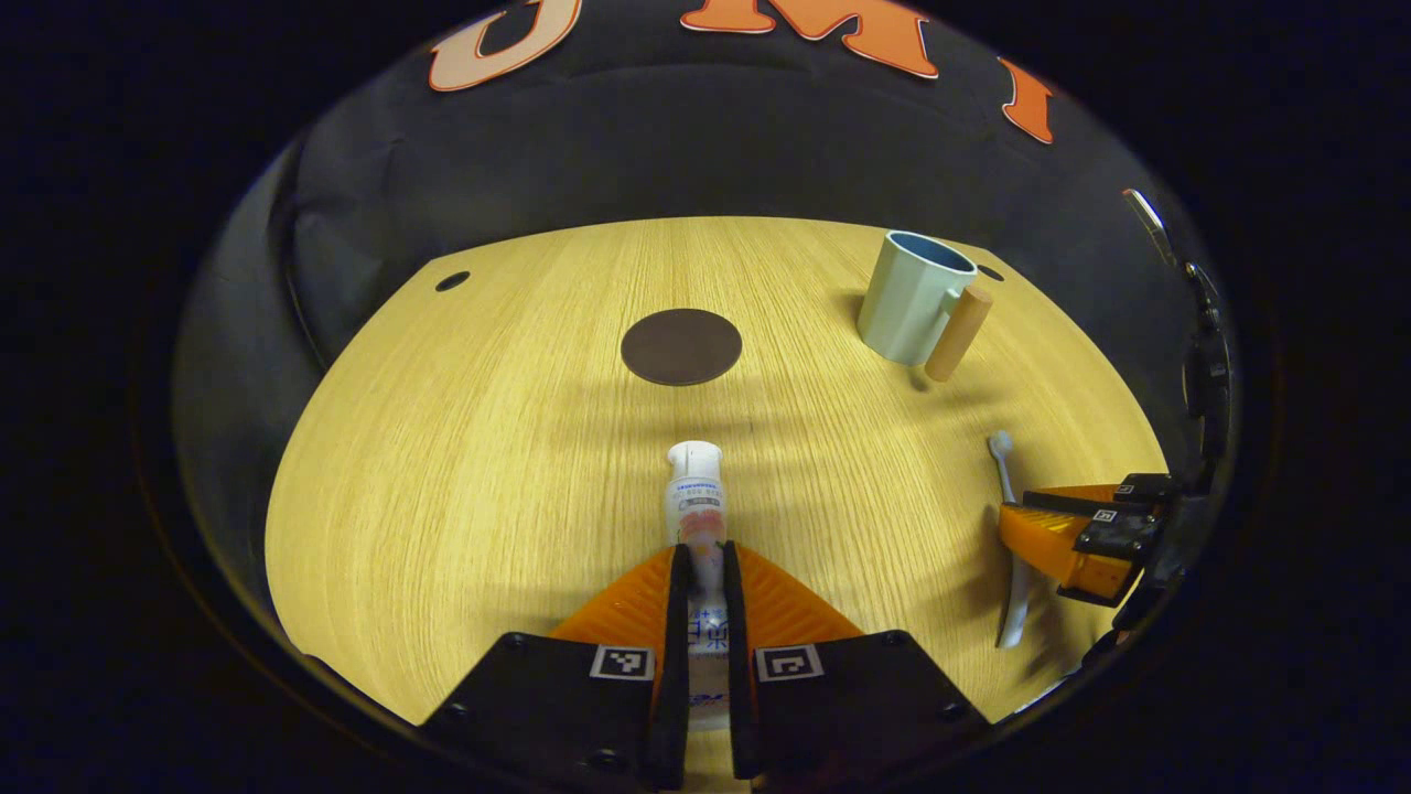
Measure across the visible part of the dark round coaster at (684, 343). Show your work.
Physical size ~ 9.7 cm
Edges: (621, 347), (741, 347)
Size in the image = 741 - 621 = 120 px
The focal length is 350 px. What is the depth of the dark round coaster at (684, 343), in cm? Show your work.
Depth = focal length * physical size / size in the image = 350 * 9.7 / 120 = 28.3 cm
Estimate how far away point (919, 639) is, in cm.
12.7
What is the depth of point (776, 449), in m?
0.216
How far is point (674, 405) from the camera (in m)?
0.239
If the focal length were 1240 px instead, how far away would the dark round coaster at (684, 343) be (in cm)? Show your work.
Depth = focal length * physical size / size in the image = 1240 * 9.7 / 120 = 100.2 cm
